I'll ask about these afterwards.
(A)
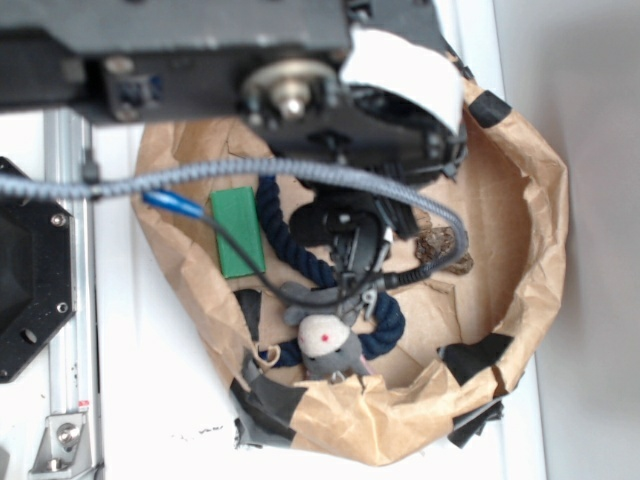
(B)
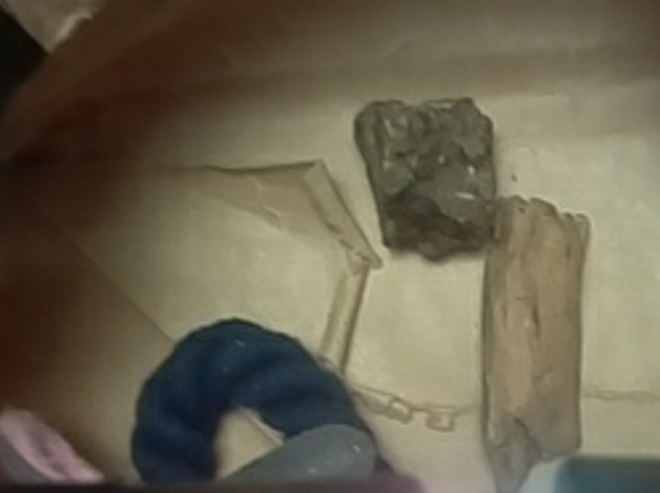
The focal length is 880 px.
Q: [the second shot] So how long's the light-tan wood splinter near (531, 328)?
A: Maybe 6.4 centimeters.
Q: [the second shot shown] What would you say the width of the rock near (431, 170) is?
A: Close to 3.0 centimeters.
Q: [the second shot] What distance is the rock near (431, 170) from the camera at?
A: Somewhere near 20.7 centimeters.
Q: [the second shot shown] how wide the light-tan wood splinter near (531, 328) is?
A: The light-tan wood splinter near (531, 328): about 2.3 centimeters.
